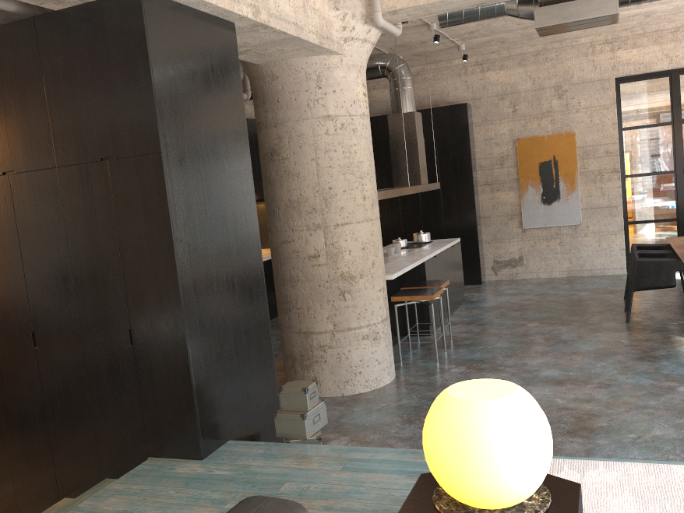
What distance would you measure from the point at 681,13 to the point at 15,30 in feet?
30.4

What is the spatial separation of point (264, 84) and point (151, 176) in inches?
106

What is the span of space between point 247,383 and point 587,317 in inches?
212

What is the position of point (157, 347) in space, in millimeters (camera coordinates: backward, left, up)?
(-3843, 1034, -511)

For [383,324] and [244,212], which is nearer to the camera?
[244,212]

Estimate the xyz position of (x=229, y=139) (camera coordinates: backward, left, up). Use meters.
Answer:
(-4.35, 0.71, 0.74)

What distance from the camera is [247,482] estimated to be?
3487 millimetres

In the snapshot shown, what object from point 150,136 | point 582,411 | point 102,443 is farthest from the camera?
point 582,411

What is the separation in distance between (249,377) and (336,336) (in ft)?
6.26

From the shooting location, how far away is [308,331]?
627cm

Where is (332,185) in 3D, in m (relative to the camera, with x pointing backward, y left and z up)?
(-6.10, 0.09, 0.62)

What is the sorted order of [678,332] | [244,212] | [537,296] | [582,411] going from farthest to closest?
[537,296], [678,332], [582,411], [244,212]

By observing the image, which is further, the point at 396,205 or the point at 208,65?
the point at 396,205

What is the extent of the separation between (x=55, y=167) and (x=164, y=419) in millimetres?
1576

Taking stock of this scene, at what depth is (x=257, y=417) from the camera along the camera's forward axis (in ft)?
14.6

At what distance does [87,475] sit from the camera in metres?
4.16

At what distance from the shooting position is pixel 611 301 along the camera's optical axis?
9.21 meters

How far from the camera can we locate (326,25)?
5668mm

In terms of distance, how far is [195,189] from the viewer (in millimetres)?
3944

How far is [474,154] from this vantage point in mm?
11774

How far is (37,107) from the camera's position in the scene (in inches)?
154

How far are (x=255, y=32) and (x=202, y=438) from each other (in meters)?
2.78

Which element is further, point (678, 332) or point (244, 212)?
point (678, 332)
